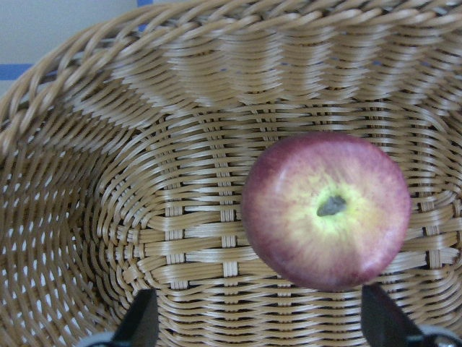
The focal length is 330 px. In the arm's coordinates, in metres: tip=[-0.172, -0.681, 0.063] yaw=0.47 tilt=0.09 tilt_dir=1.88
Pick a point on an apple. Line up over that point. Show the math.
Apple: pixel (326, 202)
Going straight down, the gripper lands at: (251, 269)
Error right in the image ~ 0.026 m
Error up in the image ~ 0.047 m
Image right, in the arm's axes = (cos(yaw), sin(yaw)) = (cos(0.47), sin(0.47)) = (0.892, 0.453)
Image up, in the arm's axes = (-sin(yaw), cos(yaw)) = (-0.453, 0.892)
Move = error right * image right + error up * image up = 0.026 * (0.892, 0.453) + 0.047 * (-0.453, 0.892) = (0.002, 0.054) m
Target = tip + move = (-0.172, -0.681) + (0.002, 0.054) = (-0.170, -0.627) m
Length of the move = sqrt(0.002**2 + 0.054**2) = 0.054 m
Lined up before the move (within 0.02 m)? 0.054 >= 0.02, so no
